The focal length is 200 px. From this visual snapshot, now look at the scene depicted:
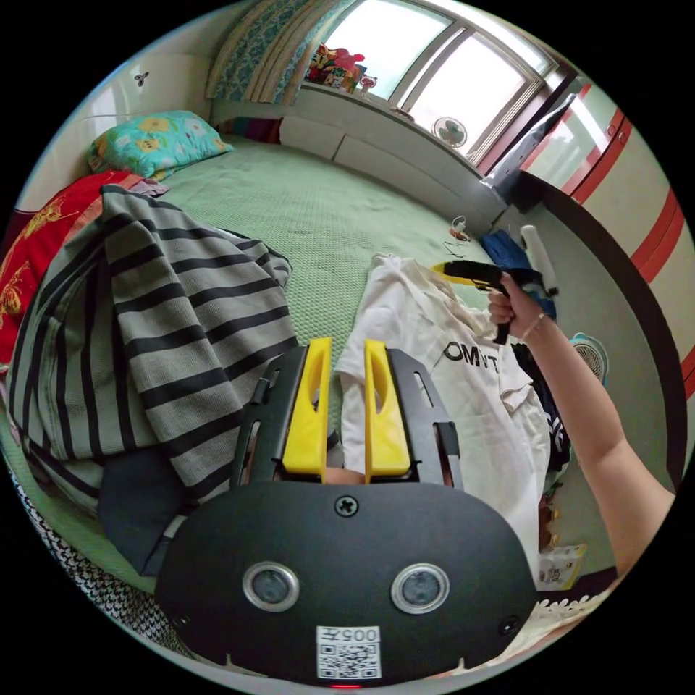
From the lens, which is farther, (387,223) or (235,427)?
(387,223)

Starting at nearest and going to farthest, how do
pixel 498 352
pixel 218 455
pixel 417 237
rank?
pixel 218 455 < pixel 498 352 < pixel 417 237

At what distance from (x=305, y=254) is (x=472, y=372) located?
40.8 centimetres

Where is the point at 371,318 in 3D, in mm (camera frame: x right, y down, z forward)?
(32, -53, 320)

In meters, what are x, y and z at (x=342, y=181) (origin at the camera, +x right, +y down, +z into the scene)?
(-0.037, -0.776, 0.735)

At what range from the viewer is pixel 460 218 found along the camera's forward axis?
4.212 feet

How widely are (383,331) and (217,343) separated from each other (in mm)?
234

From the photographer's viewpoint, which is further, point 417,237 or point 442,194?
point 442,194

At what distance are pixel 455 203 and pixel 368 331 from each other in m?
1.61

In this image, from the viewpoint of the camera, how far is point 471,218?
1.29 m

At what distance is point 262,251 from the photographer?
9.00 inches

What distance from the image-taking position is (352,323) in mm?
313

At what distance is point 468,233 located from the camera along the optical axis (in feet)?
4.17

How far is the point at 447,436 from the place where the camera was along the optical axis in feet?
0.23

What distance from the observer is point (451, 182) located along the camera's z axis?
104.8cm

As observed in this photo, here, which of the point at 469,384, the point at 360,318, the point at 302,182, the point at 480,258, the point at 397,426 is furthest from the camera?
the point at 480,258

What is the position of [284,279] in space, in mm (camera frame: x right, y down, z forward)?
(-86, -95, 248)

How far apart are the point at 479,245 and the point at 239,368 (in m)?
1.71

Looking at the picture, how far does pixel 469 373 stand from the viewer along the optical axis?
0.38 meters

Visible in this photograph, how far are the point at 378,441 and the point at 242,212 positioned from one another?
20.21 inches

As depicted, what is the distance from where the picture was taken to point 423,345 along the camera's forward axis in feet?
1.19

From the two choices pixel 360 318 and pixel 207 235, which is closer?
pixel 207 235

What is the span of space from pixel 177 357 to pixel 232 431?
0.232ft
